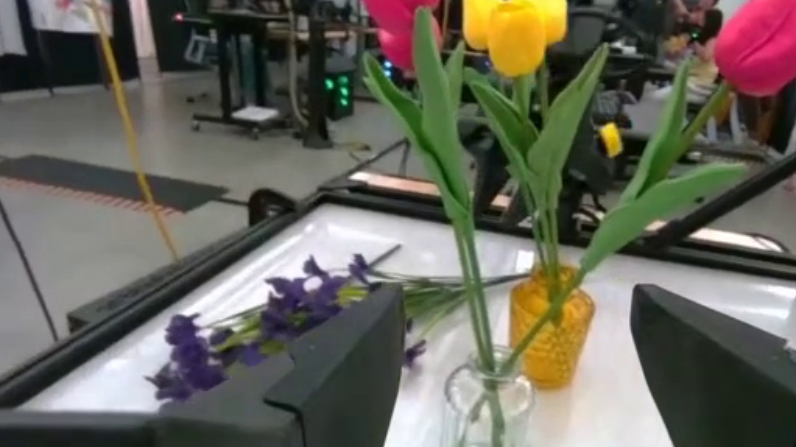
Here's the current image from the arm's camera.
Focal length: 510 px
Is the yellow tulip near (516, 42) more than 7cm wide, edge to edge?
No
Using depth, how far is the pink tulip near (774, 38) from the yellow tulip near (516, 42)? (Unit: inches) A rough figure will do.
About 5in
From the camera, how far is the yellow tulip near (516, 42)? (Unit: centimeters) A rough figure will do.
About 28cm
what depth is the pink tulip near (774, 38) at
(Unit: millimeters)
About 196mm
